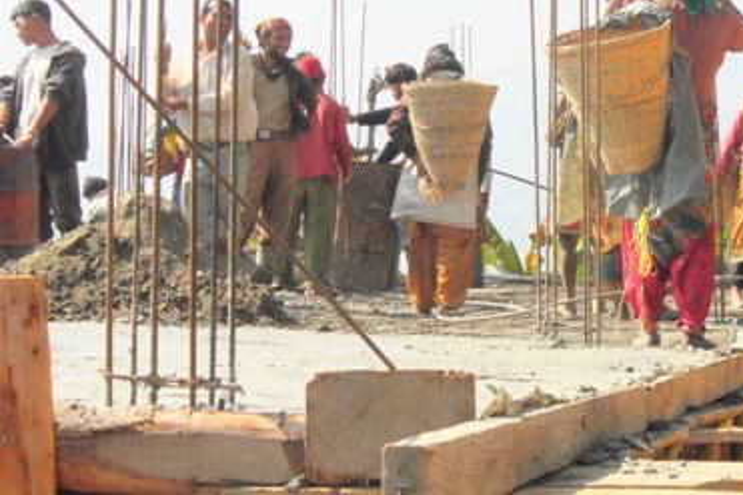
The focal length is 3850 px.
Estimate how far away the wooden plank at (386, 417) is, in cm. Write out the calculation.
Endpoints: (305, 418), (475, 418)
True span ~ 33.3 cm
Span in the image = 475 - 305 = 170 px
Depth = focal length * true span / span in the image = 3850 * 33.3 / 170 = 754.1 cm
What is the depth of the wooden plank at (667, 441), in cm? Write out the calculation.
Endpoints: (650, 446), (689, 431)
True span ~ 10.4 cm
Span in the image = sqrt((689 - 650)**2 + (446 - 431)**2) = 42 px
Depth = focal length * true span / span in the image = 3850 * 10.4 / 42 = 953.3 cm
